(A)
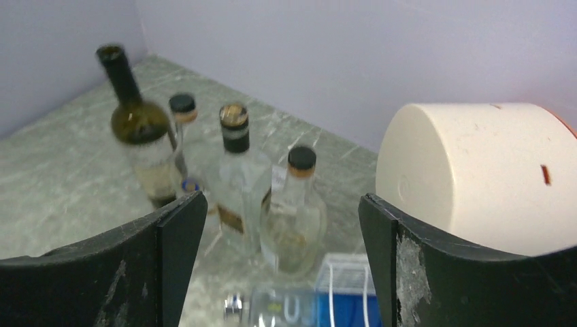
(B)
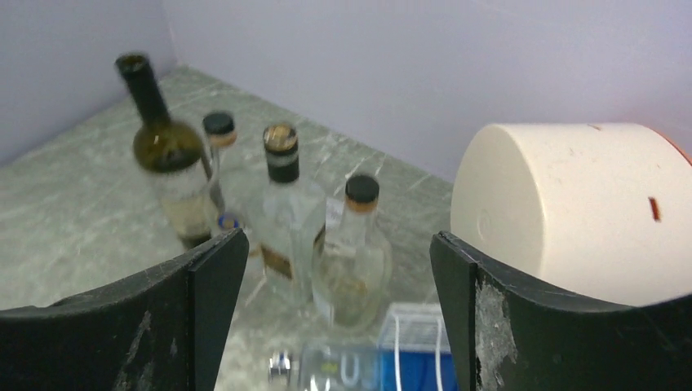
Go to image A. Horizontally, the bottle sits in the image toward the left.
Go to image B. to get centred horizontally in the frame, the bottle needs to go right.
